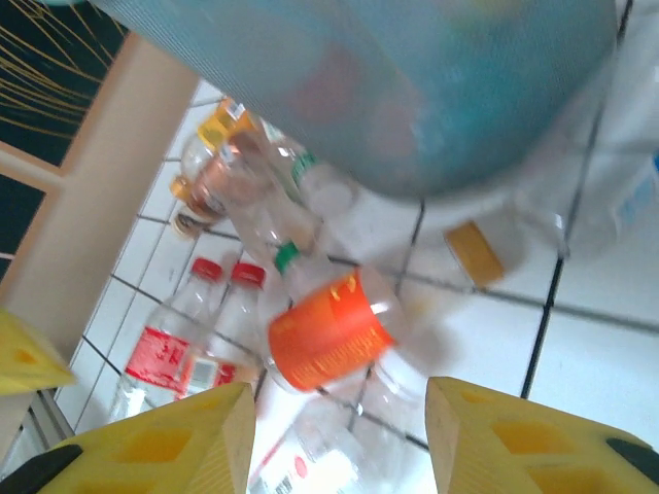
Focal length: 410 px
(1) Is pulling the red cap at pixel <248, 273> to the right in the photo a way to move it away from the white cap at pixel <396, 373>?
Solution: no
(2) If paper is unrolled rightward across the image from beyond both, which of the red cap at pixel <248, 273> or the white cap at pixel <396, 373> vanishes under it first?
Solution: the red cap
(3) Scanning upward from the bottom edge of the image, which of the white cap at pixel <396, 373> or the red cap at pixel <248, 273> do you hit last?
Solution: the red cap
